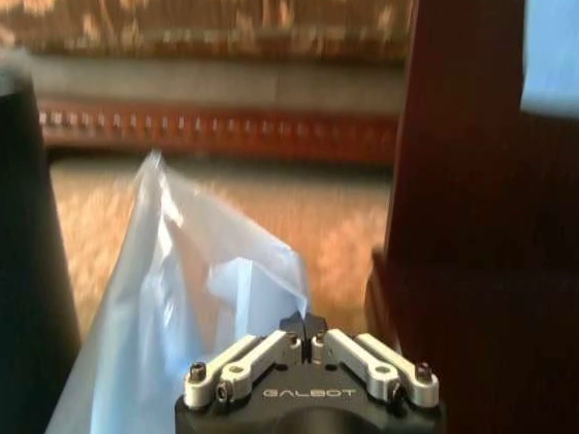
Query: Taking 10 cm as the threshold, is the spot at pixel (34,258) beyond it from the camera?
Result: Yep
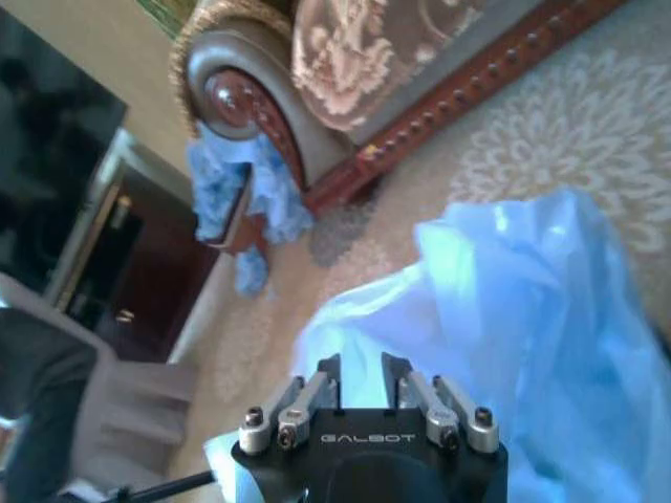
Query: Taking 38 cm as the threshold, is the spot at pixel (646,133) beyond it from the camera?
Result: Yep
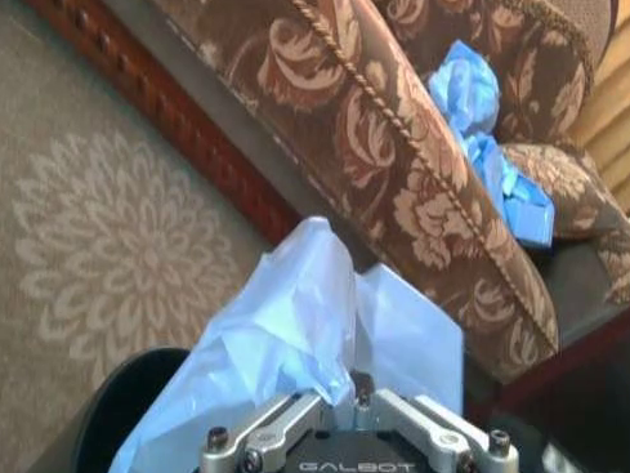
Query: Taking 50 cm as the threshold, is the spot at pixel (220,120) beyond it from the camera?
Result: Yep
